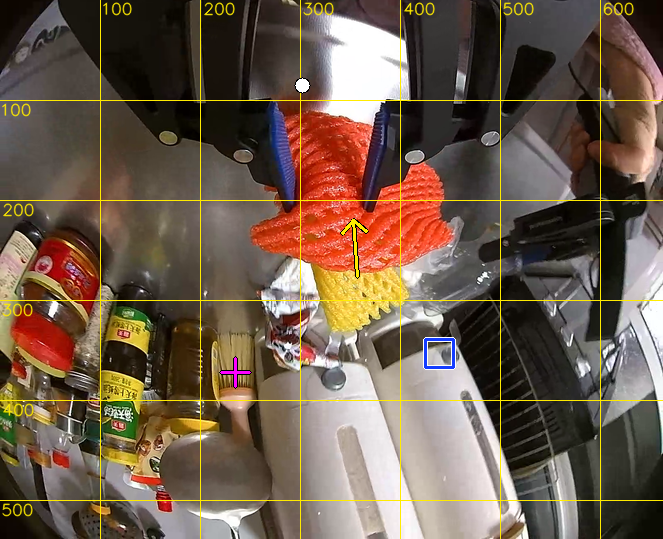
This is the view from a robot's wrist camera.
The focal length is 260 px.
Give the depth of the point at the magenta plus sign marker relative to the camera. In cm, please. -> 28.5 centimetres.
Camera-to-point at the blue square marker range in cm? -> 31.7 centimetres.
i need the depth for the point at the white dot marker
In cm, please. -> 12.9 centimetres.
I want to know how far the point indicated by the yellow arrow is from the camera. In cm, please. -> 11.2 centimetres.
